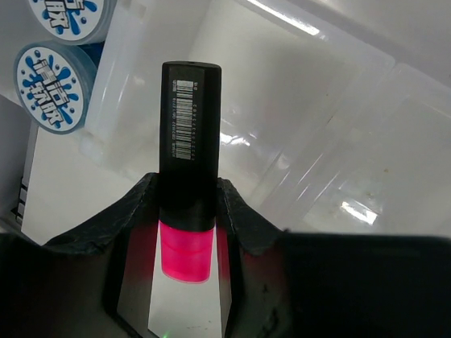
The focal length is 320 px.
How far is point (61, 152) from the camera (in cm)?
34.0
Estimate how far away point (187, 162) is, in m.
0.130
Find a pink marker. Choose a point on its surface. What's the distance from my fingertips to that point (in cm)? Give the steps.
Where the fingertips would meet: pixel (188, 183), depth ≈ 14.9 cm
Pink marker: pixel (191, 84), depth ≈ 12.0 cm
Ahead = object depth − fingertip depth = 12.0 − 14.9 = -2.9 cm
Right of the fingertips ≈ 0.2 cm
Down from the fingertips ≈ -4.0 cm
Straight-line distance = √(ahead² + right² + down²) = √((-2.9)² + 0.2² + (-4.0)²) = 4.9 cm
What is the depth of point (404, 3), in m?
0.179
